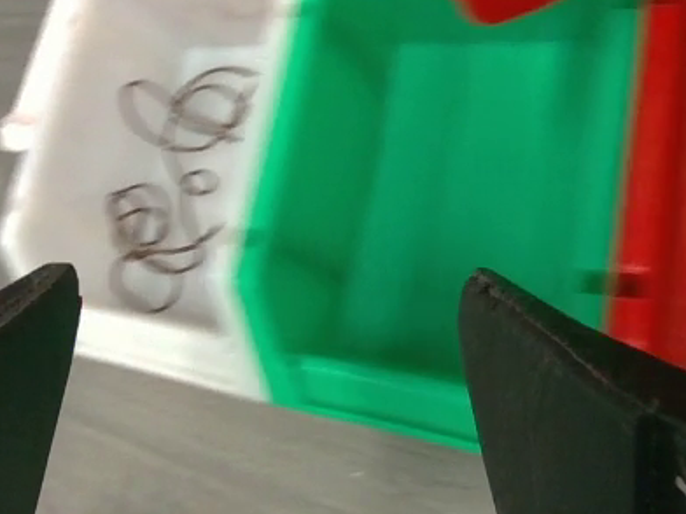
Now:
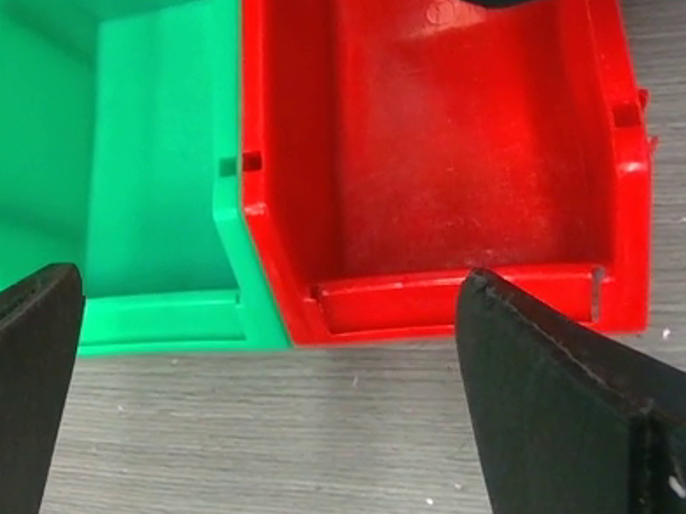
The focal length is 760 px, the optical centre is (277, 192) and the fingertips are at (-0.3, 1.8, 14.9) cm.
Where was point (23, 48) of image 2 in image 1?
[331, 69]
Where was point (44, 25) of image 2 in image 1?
[354, 44]
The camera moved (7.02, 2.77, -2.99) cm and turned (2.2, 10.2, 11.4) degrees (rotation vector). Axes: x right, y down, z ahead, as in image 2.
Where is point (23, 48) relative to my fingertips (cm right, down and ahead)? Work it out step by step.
Same point in image 1: (331, 69)
Lens distortion: small
With the camera's turn undone = (331, 69) rotated by (-2.2, -10.2, -11.4) degrees = (174, 103)
Shift in x = 174 - 23 = 151 px
Pixels from centre = 174 - 277 = -103 px
Depth = (focal length · move right - pixels from centre · move ahead) / shift = (760 · 7.02 - (-103) · (-2.99)) / 151 = (5335.2 - 307.97) / 151 = 5027.23 / 151 = 33.3 cm
Right of the camera = (x - centre x) · depth / focal length = (23 - 277) · 33.3 / 760 = -11.1 cm
Down from the camera = (y - centre y) · depth / focal length = (48 - 192) · 33.3 / 760 = -6.3 cm
From the fingertips = (right, down, depth) - fingertips = (-11.1, -6.3, 33.3) - (-0.3, 1.8, 14.9) = (-10.8, -8.1, 18.4) cm
Would closing now pinch that exact spot? no
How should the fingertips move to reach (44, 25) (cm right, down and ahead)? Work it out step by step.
Same point in image 1: (354, 44)
Lens distortion: small
With the camera's turn undone = (354, 44) rotated by (-2.2, -10.2, -11.4) degrees = (191, 75)
Shift in x = 191 - 44 = 147 px
Pixels from centre = 191 - 277 = -86 px
Depth = (focal length · move right - pixels from centre · move ahead) / shift = (760 · 7.02 - (-86) · (-2.99)) / 147 = (5335.2 - 257.14) / 147 = 5078.06 / 147 = 34.5 cm
Right of the camera = (x - centre x) · depth / focal length = (44 - 277) · 34.5 / 760 = -10.6 cm
Down from the camera = (y - centre y) · depth / focal length = (25 - 192) · 34.5 / 760 = -7.6 cm
From the fingertips = (right, down, depth) - fingertips = (-10.6, -7.6, 34.5) - (-0.3, 1.8, 14.9) = (-10.3, -9.4, 19.6) cm
Would closing now pinch that exact spot? no
